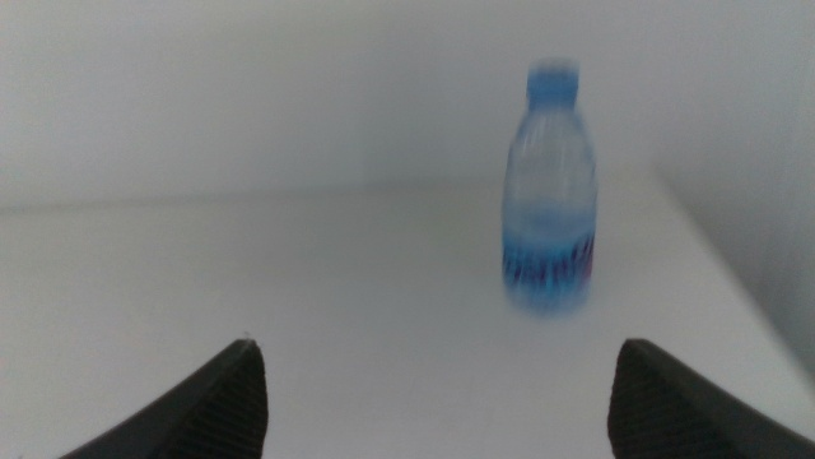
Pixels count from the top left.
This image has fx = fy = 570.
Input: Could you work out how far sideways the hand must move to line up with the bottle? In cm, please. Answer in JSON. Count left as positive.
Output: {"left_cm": -8.7}
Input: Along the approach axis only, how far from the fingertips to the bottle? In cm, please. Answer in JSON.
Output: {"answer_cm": 26.5}
